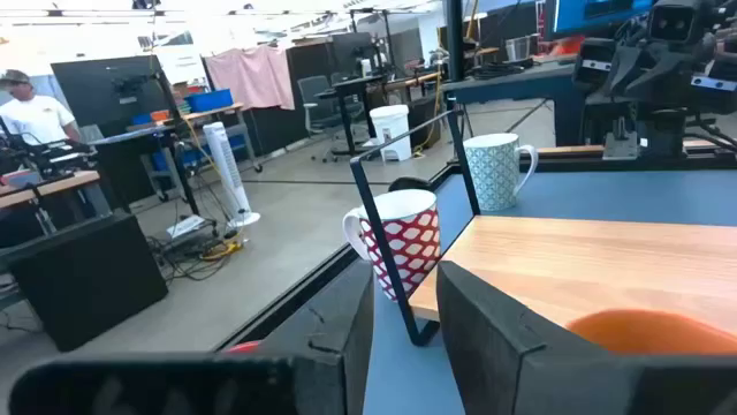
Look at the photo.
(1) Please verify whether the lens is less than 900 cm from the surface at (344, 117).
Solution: yes
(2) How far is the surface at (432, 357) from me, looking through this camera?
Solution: 32 cm
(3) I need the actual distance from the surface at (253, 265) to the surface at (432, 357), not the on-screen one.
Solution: 237 cm
